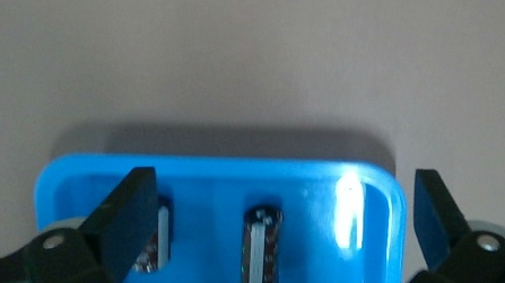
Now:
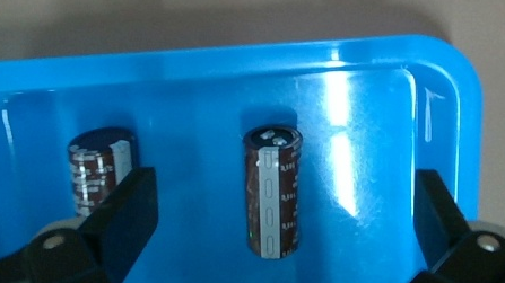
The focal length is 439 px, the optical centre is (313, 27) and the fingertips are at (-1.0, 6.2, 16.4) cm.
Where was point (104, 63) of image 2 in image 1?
[157, 161]
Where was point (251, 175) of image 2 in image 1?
[246, 240]
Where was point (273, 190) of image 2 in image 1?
[260, 253]
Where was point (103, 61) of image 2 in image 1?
[157, 159]
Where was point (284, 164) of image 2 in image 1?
[268, 236]
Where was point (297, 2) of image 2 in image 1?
[293, 128]
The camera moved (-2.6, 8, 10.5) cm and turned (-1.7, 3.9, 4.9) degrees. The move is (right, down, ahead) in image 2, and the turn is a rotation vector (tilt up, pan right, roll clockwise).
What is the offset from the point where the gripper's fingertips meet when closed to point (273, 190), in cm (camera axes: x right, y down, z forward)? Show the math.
In image 1: (260, 253)
Lens distortion: too large to triangulate
Depth ≈ 21.0 cm
Right of the camera = (x − centre x) × depth / focal length = (273 − 313) × 21.0 / 439 = -1.9 cm
Down from the camera = (y − centre y) × depth / focal length = (190 − 27) × 21.0 / 439 = 7.8 cm
From the fingertips = (right, down, depth) − fingertips = (-1.9, 7.8, 21.0) − (-1.0, 6.2, 16.4) = (-0.9, 1.6, 4.6) cm
If I closed now, would that point be between the fingertips? no
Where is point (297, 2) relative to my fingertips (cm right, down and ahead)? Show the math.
In image 1: (293, 128)
Lens distortion: small
Corrected for the turn = (293, 128) rotated by (1.7, -3.9, -4.9) degrees = (271, 117)
Shift in y = 117 − 2 = 115 px
Pixels from centre = 117 − 27 = 90 px
Depth = (focal length × move down − pixels from centre × move ahead) / shift = (439 × 8 − 90 × 10.5) / 115 = (3512 − 945) / 115 = 2567 / 115 = 22.3 cm
Right of the camera = (x − centre x) × depth / focal length = (297 − 313) × 22.3 / 439 = -0.8 cm
Down from the camera = (y − centre y) × depth / focal length = (2 − 27) × 22.3 / 439 = -1.3 cm
From the fingertips = (right, down, depth) − fingertips = (-0.8, -1.3, 22.3) − (-1.0, 6.2, 16.4) = (0.2, -7.5, 5.9) cm
If I closed now, would that point be between the fingertips? no
